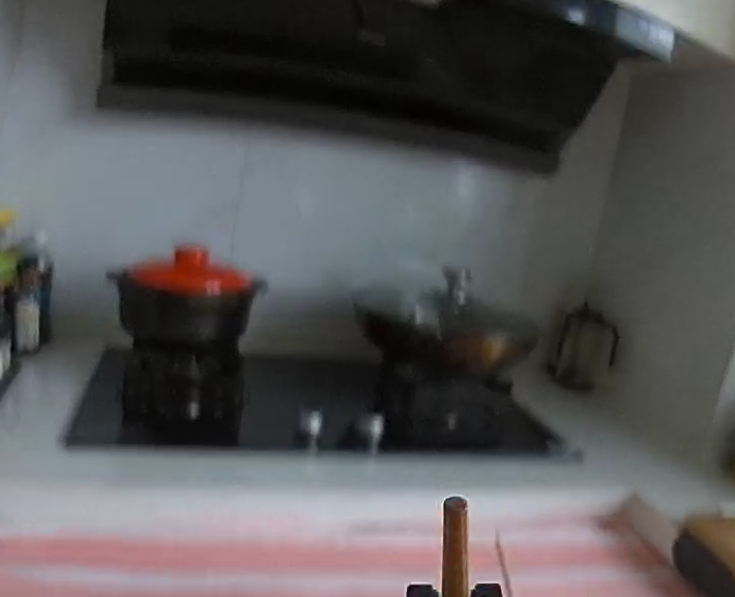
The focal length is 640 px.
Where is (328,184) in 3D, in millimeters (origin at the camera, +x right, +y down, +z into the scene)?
(-77, -223, 1234)

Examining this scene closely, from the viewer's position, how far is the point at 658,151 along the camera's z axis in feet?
3.96

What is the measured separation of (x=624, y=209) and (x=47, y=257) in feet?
3.79

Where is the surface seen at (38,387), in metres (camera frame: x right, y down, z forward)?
(-0.510, 0.111, 0.892)

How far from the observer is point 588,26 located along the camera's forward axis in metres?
0.91

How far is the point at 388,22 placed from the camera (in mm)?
1002

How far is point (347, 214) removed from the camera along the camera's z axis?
1.25 m

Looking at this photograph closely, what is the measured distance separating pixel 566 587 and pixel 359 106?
2.809 feet

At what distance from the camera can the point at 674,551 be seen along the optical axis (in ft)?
2.35

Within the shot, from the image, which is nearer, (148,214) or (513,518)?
(513,518)

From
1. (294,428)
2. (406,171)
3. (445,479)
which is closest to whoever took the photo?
(445,479)

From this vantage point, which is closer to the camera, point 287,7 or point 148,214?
point 287,7

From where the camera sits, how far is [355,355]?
1274mm

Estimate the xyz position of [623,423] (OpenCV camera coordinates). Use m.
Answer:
(0.486, 0.227, 1.131)

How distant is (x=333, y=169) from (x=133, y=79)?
0.42 m

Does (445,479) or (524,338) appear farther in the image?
(524,338)

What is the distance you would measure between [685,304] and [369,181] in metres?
0.65

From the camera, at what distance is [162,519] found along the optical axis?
2.183 feet

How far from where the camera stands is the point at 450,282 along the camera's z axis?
1.05m

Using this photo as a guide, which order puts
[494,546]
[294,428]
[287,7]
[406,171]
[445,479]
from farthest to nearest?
1. [406,171]
2. [287,7]
3. [294,428]
4. [445,479]
5. [494,546]

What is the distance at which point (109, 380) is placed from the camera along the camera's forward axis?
0.94m

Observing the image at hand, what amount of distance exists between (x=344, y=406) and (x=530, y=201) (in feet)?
2.10

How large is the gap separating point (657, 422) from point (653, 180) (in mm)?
501
